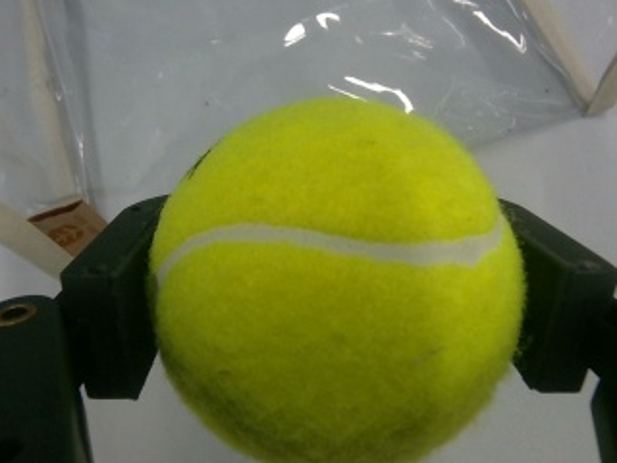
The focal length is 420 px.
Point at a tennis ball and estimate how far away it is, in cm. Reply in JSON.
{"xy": [336, 274], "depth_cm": 6.0}
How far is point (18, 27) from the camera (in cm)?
23.7
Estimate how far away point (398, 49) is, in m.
0.212
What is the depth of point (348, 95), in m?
0.205
